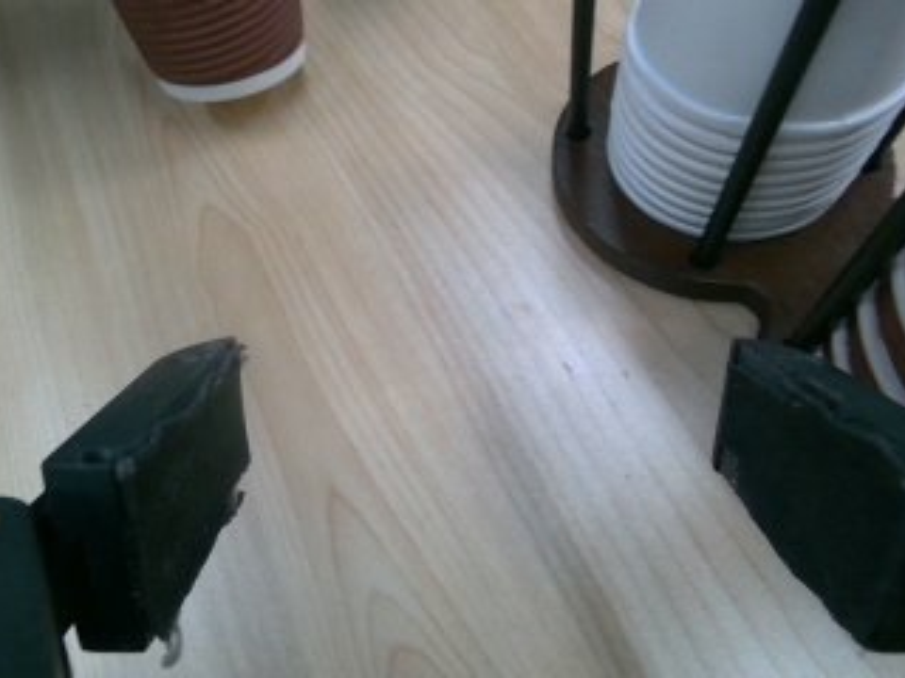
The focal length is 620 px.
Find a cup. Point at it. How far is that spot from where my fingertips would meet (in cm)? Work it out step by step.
Where the fingertips would meet: pixel (479, 374), depth ≈ 11.2 cm
Cup: pixel (219, 46), depth ≈ 21.7 cm
Forward = object depth − fingertip depth = 21.7 − 11.2 = 10.5 cm
Right of the fingertips ≈ -8.4 cm
Down from the fingertips ≈ -11.1 cm
Straight-line distance = √(forward² + right² + down²) = √(10.5² + (-8.4)² + (-11.1)²) = 17.4 cm
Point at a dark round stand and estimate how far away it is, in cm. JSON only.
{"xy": [770, 275], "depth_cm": 18.1}
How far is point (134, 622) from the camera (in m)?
0.07
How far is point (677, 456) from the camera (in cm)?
17.3
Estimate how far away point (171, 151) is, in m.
0.26
